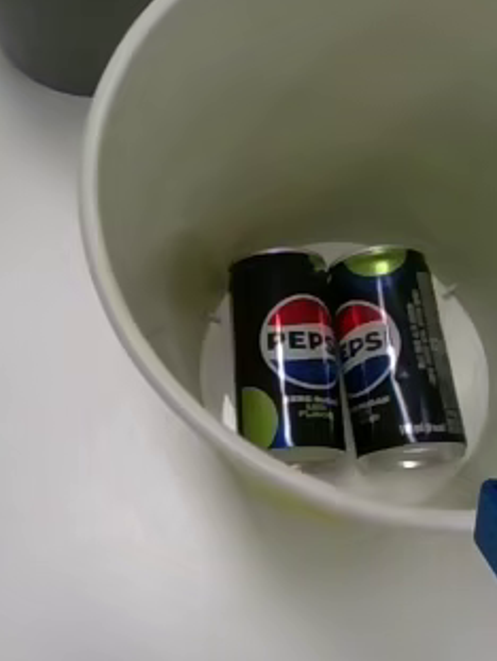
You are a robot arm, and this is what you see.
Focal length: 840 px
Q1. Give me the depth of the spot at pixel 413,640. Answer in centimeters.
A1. 41.4 cm

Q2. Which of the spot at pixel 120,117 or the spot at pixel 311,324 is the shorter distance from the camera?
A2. the spot at pixel 120,117

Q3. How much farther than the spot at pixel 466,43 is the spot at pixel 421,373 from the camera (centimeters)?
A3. 6.7 cm

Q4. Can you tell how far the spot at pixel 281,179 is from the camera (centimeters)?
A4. 41.1 cm

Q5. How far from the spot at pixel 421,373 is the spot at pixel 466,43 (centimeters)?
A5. 14.7 cm

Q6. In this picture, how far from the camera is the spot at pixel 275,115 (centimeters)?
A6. 36.2 cm

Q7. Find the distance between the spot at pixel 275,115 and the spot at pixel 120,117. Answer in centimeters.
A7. 11.1 cm

